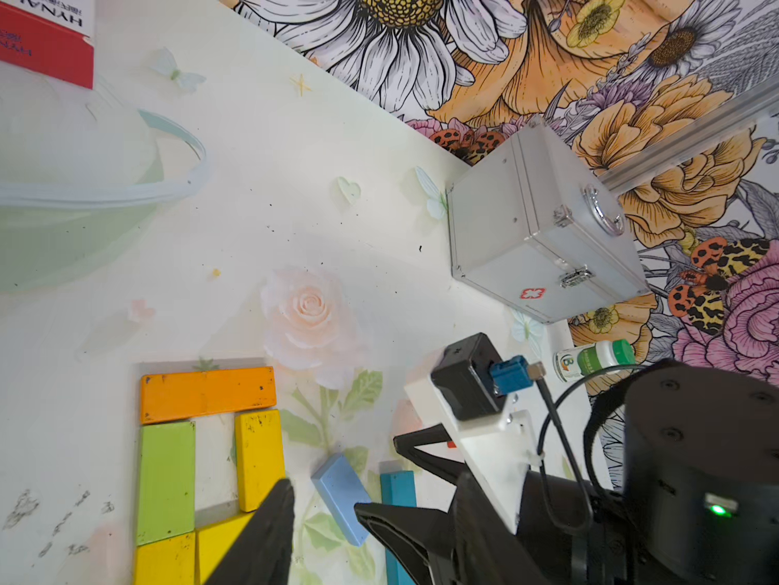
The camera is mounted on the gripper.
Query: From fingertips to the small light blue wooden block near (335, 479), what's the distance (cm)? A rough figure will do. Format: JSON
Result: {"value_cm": 20}
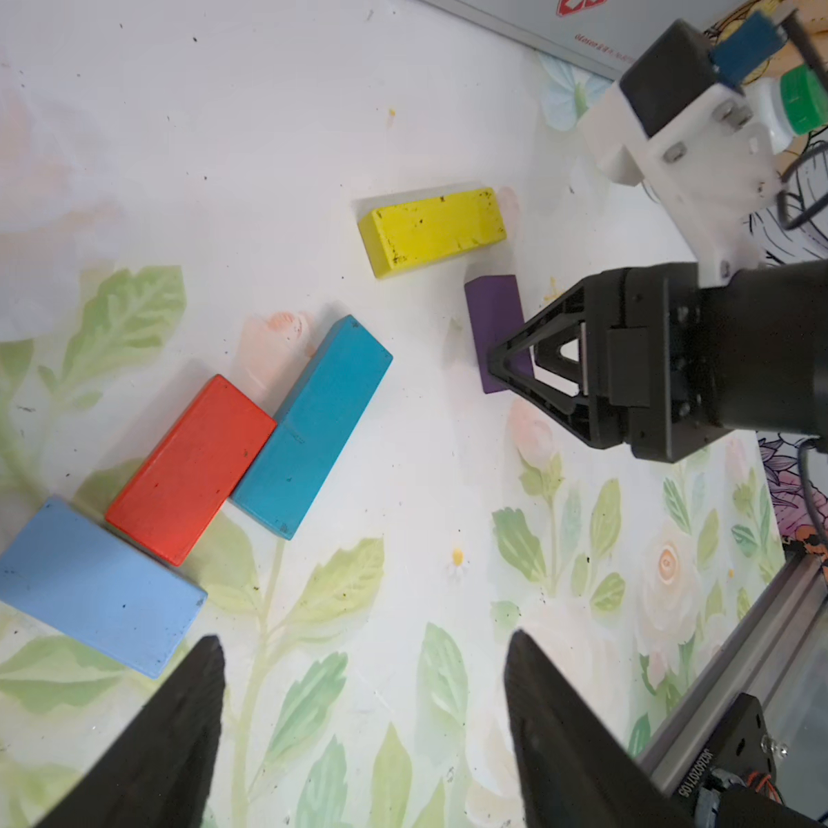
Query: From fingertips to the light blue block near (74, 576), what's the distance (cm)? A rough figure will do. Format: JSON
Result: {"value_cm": 11}
